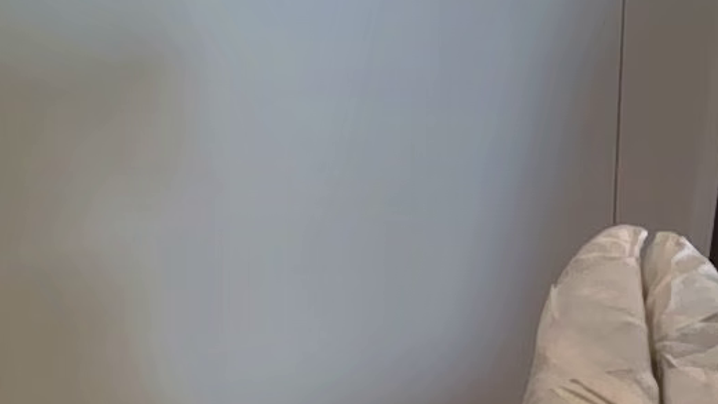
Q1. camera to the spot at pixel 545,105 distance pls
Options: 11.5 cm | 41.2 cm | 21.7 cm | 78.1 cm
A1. 41.2 cm

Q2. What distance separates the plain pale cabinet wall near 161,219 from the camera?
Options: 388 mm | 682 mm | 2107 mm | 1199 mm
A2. 388 mm

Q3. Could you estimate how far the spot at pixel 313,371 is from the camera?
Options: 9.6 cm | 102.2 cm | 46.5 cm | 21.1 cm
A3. 46.5 cm

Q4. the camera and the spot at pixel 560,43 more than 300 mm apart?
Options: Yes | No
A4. Yes

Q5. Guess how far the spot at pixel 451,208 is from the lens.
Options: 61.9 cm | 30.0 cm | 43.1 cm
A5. 43.1 cm

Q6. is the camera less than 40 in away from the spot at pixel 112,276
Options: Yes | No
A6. Yes

